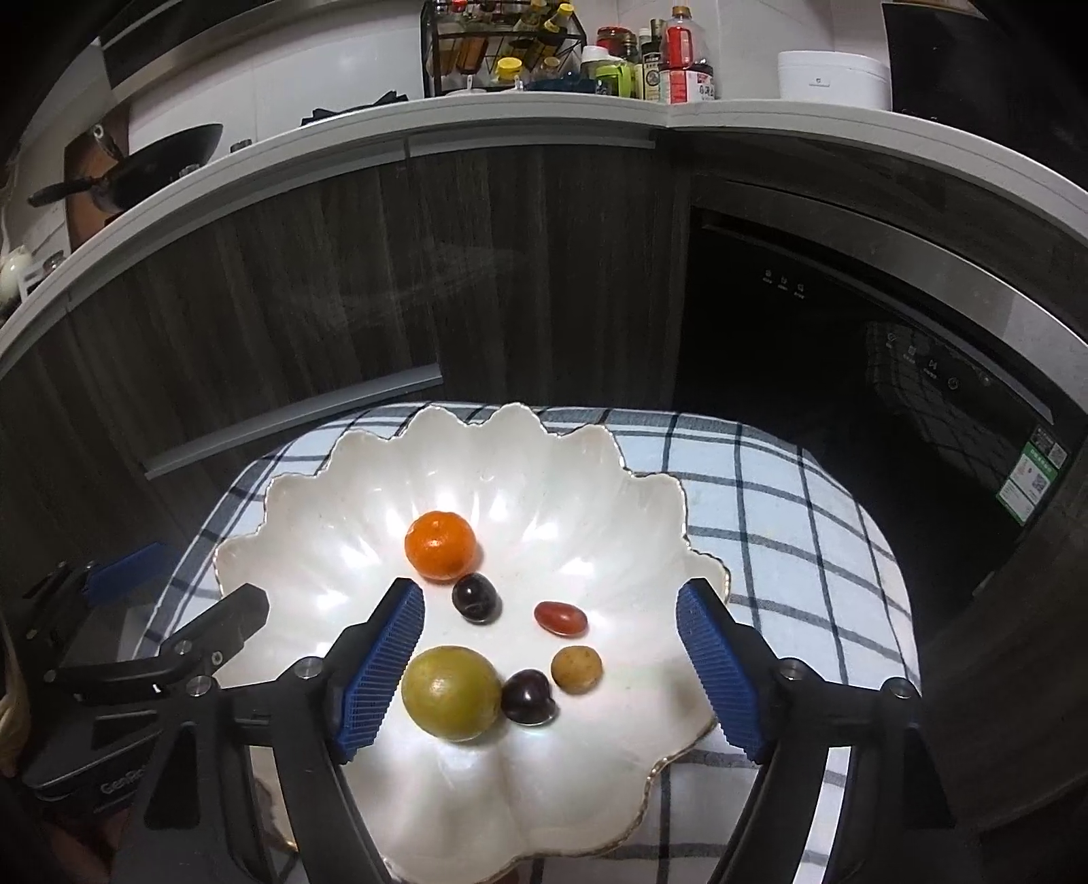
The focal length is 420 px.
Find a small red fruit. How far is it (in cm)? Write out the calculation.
Location: (559, 617)
Opposite edges: (534, 610), (587, 628)
Size in pixels = √((587 − 534)² + (628 − 610)²) = 56 px
True size ≈ 3.1 cm
Distance from the camera = focal length × true size ÷ size in pixels = 420 × 3.1 ÷ 56 = 23.2 cm
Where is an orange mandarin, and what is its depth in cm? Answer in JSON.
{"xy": [440, 546], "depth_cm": 24.0}
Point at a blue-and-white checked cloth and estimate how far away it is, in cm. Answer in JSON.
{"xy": [783, 504], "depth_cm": 28.7}
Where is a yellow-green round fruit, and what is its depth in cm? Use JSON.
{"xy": [449, 692], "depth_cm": 16.0}
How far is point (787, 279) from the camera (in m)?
0.409
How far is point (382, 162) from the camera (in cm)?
38.5
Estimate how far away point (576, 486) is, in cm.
26.6
